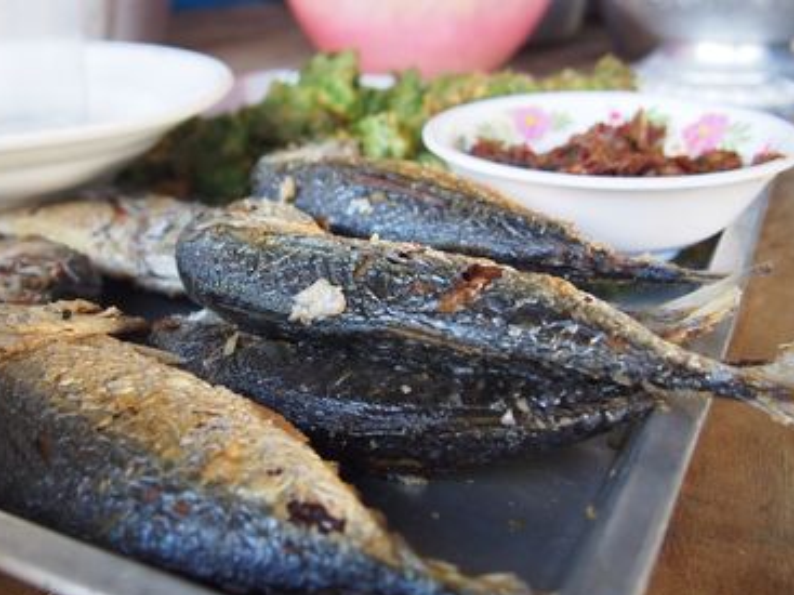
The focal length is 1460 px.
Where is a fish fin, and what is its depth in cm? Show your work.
Pixel: (697, 308)
Edges: (652, 329), (769, 271)
Apparent size = sqrt((769 - 652)^2 + (329 - 271)^2) = 131 px
True size ≈ 3.4 cm
Distance = focal length * true size / apparent size = 1460 * 3.4 / 131 = 37.9 cm
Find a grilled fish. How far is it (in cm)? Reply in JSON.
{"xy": [457, 312], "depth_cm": 35.6}
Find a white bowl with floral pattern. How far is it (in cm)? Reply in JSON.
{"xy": [622, 195], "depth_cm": 43.1}
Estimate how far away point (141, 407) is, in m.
0.344
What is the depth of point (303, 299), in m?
0.367
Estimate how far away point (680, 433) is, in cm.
36.0
